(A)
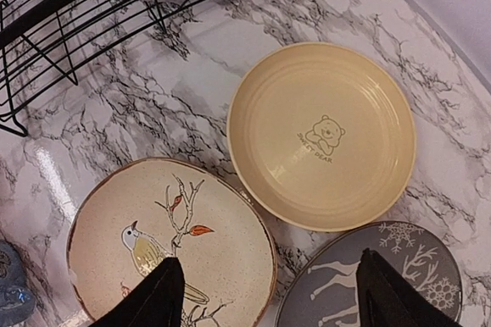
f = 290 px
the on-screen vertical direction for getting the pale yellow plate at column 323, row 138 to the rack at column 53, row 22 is up
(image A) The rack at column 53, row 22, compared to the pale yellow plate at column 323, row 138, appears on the left side in the image.
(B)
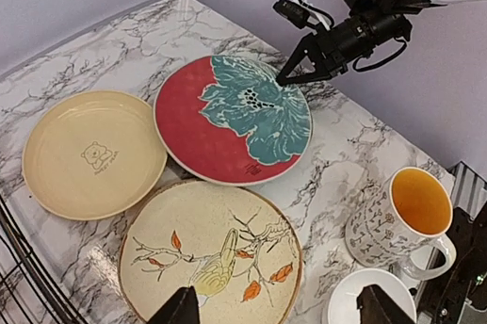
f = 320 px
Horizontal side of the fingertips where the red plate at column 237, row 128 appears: left
